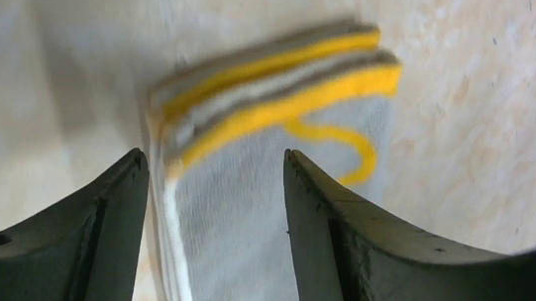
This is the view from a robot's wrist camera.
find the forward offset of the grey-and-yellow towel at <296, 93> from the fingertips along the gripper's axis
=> 0.046 metres forward.
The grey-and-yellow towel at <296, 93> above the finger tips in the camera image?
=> Yes.
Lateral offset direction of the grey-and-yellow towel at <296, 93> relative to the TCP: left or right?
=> I'd say right.
